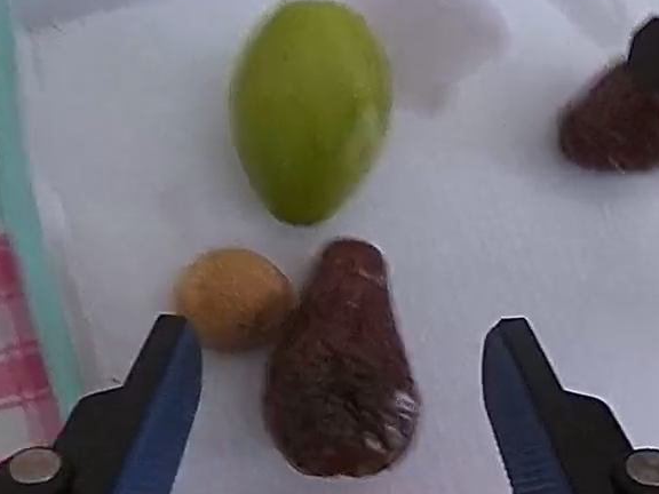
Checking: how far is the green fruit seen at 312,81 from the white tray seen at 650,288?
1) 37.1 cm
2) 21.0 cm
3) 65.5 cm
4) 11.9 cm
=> 4)
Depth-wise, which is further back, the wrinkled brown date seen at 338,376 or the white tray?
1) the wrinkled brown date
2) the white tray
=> 2)
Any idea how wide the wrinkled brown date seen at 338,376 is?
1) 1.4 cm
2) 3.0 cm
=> 2)
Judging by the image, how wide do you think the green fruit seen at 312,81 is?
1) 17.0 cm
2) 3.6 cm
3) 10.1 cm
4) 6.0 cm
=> 2)
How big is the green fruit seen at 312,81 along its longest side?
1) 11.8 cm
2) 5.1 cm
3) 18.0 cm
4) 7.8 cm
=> 2)
